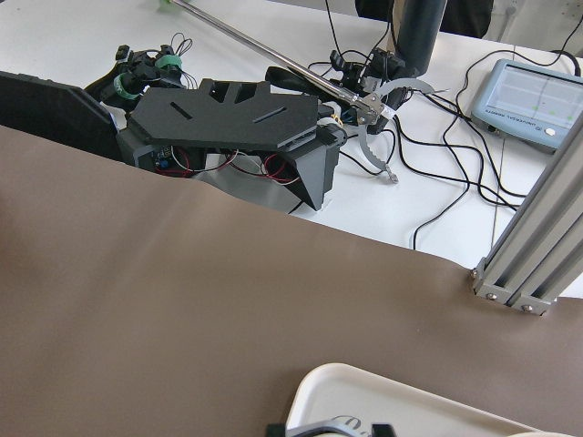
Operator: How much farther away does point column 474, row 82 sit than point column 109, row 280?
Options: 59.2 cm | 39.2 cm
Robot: 39.2 cm
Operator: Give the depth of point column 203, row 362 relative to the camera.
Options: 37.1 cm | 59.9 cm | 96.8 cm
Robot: 37.1 cm
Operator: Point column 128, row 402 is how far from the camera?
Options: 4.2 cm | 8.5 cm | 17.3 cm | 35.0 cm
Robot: 35.0 cm
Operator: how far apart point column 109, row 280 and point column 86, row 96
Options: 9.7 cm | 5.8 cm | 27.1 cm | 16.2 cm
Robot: 27.1 cm
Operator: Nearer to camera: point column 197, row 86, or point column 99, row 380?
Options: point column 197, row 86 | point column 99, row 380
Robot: point column 99, row 380
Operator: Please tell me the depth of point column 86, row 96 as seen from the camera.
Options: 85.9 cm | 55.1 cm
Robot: 55.1 cm
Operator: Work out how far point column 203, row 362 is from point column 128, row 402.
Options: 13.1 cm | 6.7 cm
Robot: 6.7 cm
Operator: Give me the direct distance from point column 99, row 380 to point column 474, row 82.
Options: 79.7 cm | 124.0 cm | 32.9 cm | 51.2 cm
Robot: 79.7 cm
